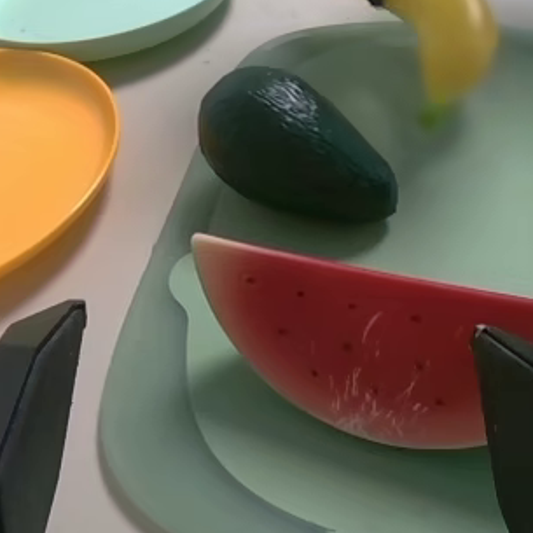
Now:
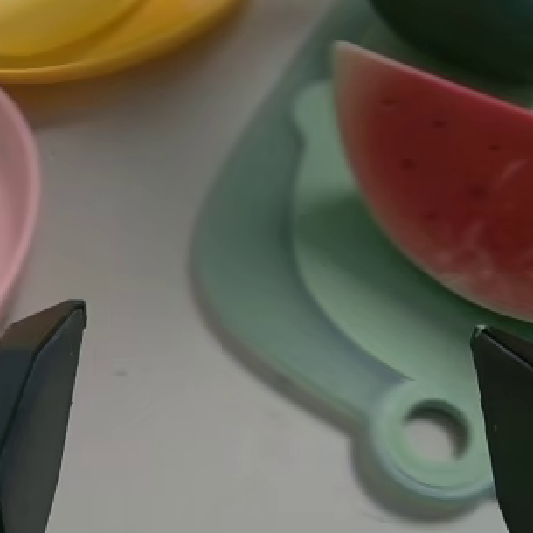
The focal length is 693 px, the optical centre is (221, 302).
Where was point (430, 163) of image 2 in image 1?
[301, 327]
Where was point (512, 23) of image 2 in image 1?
[343, 177]
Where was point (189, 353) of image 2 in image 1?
out of view
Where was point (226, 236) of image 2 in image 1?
[130, 425]
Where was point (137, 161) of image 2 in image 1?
hidden
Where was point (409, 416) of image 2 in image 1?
out of view
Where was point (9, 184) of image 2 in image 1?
out of view
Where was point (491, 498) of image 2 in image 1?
out of view
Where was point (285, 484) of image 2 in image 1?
out of view
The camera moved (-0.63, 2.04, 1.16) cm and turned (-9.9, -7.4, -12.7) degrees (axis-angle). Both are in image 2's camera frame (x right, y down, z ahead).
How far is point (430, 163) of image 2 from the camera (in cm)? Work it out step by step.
Match in image 1: (301, 327)
Lens distortion: small
With the camera's turn undone = (301, 327) rotated by (9.9, 7.4, 12.7) degrees = (400, 234)
Parallax in y = 234 - 163 = 71 px
Pixels from centre = 234 - 302 = -68 px
Depth = (focal length * move down - pixels from centre * move ahead) / parallax = (693 * 2.04 - (-68) * 1.16) / 71 = (1413.72 - (-78.88)) / 71 = 1492.6 / 71 = 21.0 cm
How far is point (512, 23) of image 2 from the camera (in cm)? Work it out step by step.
Match in image 1: (343, 177)
Lens distortion: small
With the camera's turn undone = (343, 177) rotated by (9.9, 7.4, 12.7) degrees = (486, 86)
Parallax in y = 86 - 23 = 63 px
Pixels from centre = 86 - 302 = -216 px
Depth = (focal length * move down - pixels from centre * move ahead) / parallax = (693 * 2.04 - (-216) * 1.16) / 63 = (1413.72 - (-250.56)) / 63 = 1664.28 / 63 = 26.4 cm
